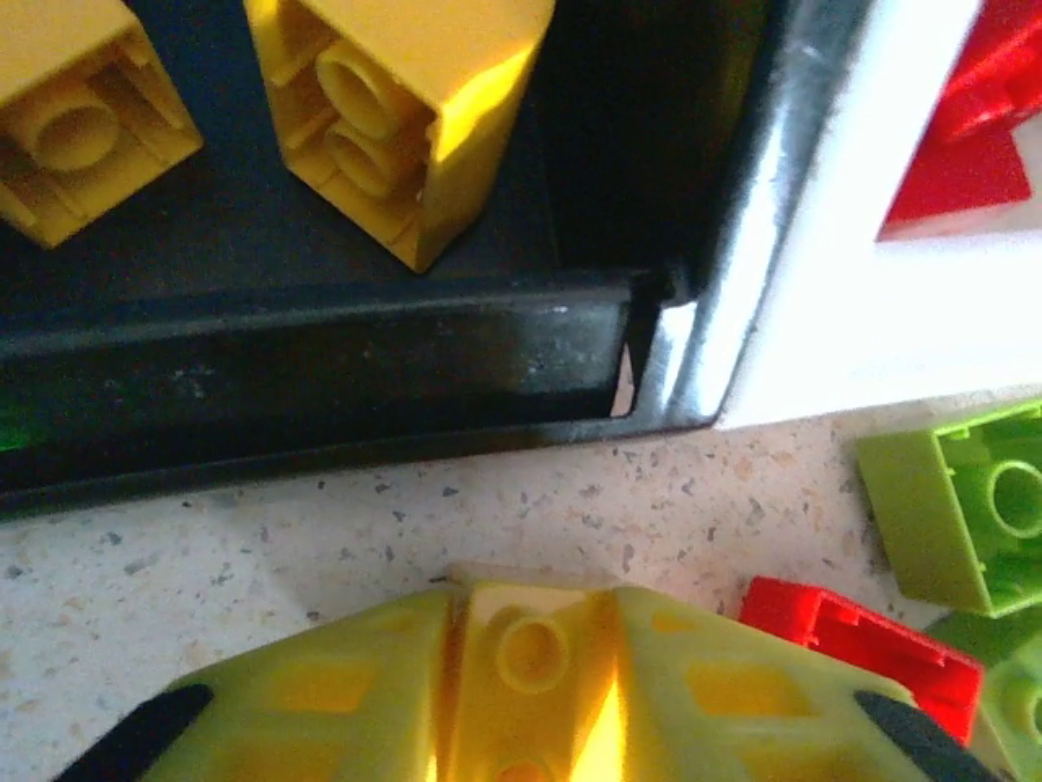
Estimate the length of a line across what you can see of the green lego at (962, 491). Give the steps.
Real size ≈ 3.2 cm
Edges: (948, 425), (990, 616)
Size in pixels = √((990 - 948)² + (616 - 425)²) = 196 px
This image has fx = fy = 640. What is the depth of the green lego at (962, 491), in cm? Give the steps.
Depth = focal length × real size / size in pixels = 640 × 3.2 / 196 = 10.4 cm
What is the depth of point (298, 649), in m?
0.071
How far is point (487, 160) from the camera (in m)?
0.095
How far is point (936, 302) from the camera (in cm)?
8.9
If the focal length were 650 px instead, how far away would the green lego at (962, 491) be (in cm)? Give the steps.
Depth = focal length × real size / size in pixels = 650 × 3.2 / 196 = 10.6 cm
